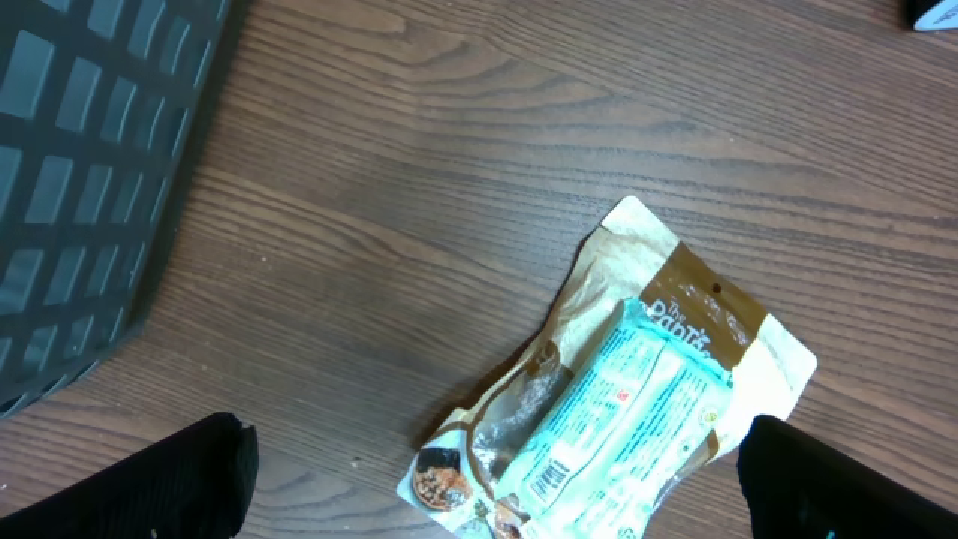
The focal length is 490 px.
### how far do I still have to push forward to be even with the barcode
11.0 centimeters.

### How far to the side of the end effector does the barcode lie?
3.7 centimeters right.

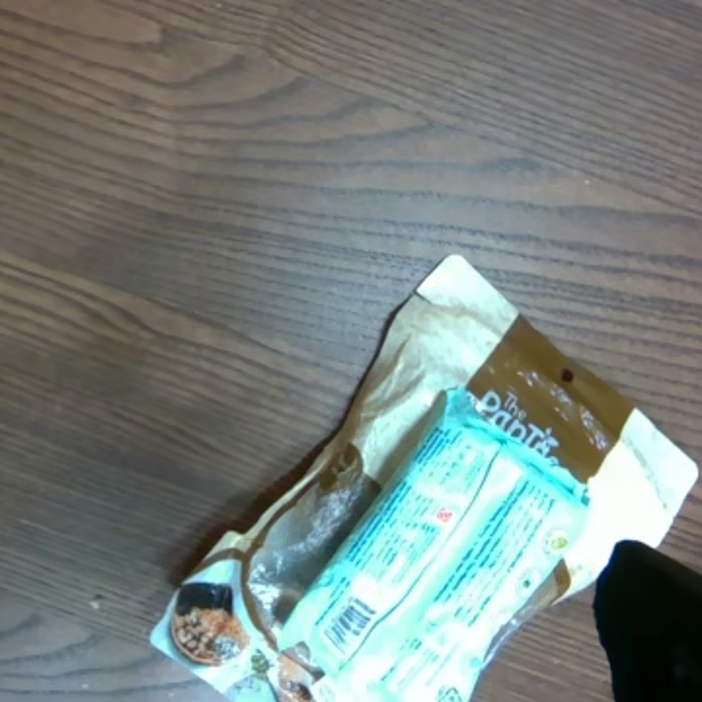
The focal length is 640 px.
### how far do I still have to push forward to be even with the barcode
11.0 centimeters.

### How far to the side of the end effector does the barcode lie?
3.7 centimeters right.

